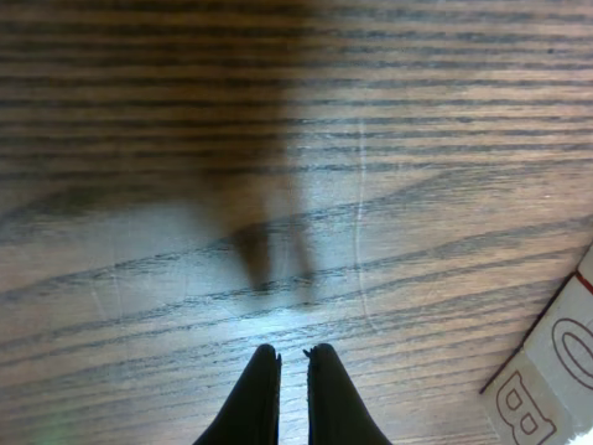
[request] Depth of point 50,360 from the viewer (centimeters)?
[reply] 10
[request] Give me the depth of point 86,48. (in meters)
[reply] 0.06
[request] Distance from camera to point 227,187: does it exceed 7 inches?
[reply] no
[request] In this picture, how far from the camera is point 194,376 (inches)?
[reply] 5
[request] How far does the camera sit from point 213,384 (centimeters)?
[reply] 12
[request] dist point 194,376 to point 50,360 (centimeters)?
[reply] 4
